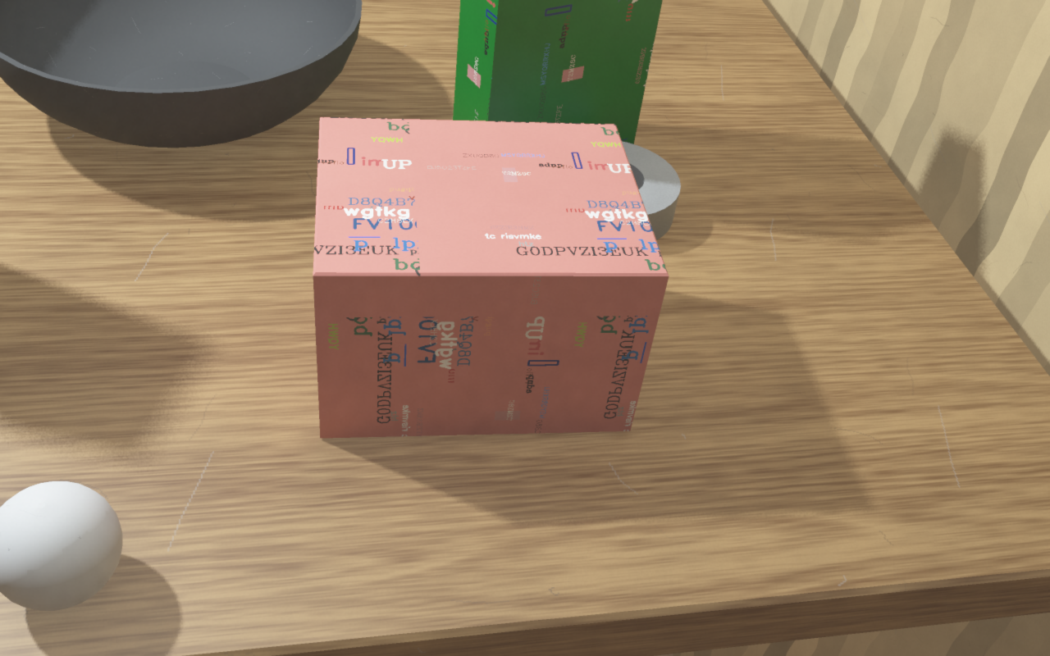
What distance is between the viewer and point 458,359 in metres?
0.38

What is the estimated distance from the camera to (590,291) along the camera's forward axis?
36.1 centimetres

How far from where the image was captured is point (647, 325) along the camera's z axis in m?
0.38

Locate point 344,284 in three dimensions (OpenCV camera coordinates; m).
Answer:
(-0.060, -0.015, 0.346)

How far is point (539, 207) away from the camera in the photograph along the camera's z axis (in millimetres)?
382

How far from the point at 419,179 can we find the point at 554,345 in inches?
3.17

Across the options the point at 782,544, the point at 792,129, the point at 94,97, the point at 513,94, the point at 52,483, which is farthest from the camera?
the point at 792,129

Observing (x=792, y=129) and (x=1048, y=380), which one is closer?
(x=1048, y=380)

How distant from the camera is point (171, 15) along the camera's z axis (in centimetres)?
59.9

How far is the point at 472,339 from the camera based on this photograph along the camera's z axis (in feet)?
1.21

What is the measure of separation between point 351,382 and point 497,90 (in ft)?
0.61

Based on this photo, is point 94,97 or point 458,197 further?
point 94,97

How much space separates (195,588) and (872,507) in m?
0.25

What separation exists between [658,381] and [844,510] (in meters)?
0.09

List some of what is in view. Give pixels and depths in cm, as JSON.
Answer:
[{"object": "ball", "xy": [57, 545], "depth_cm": 30.8}]

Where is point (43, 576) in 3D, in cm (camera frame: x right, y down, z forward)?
(-14.2, 7.3, 30.7)

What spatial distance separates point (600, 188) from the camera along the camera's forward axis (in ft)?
1.30

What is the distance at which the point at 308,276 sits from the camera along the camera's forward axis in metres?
0.47
